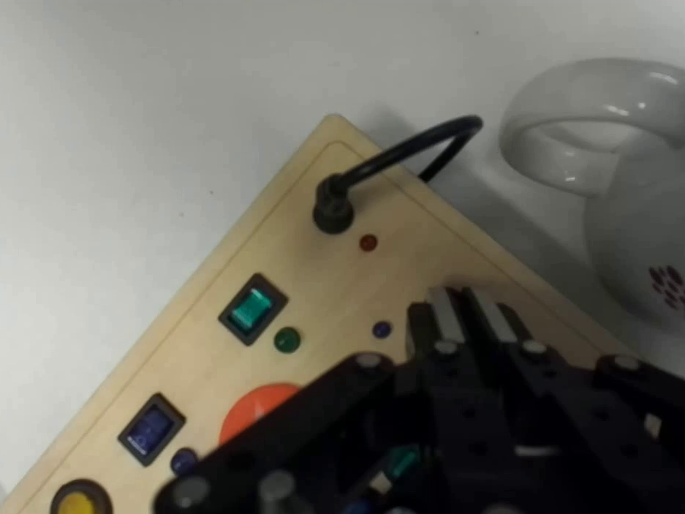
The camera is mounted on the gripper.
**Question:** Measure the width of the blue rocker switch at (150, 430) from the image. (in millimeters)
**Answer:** 14 mm

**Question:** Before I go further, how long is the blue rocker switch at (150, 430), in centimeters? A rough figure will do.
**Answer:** 2 cm

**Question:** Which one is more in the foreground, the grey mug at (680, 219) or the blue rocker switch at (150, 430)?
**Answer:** the grey mug

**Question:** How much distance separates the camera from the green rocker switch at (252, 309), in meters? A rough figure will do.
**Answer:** 0.18 m

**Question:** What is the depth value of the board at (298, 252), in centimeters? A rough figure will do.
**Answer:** 17 cm

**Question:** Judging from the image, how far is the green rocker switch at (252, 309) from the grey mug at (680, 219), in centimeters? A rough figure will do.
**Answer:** 12 cm

